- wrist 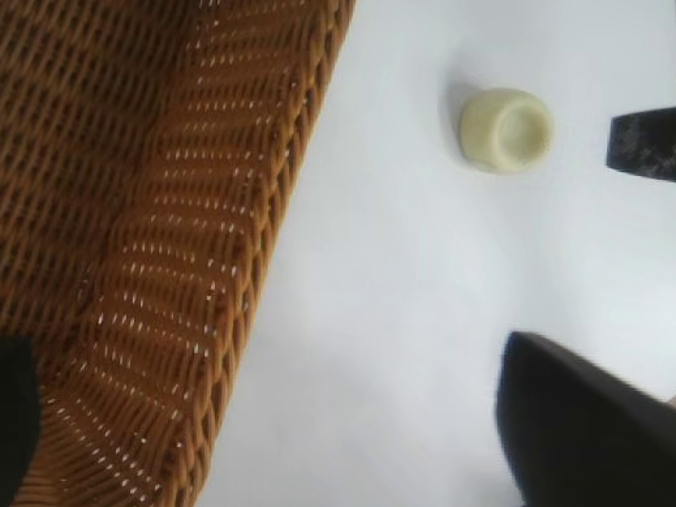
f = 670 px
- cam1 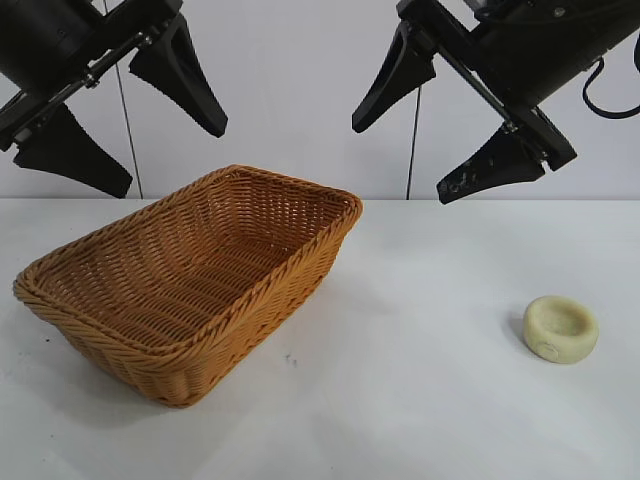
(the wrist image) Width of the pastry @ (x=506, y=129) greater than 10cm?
no
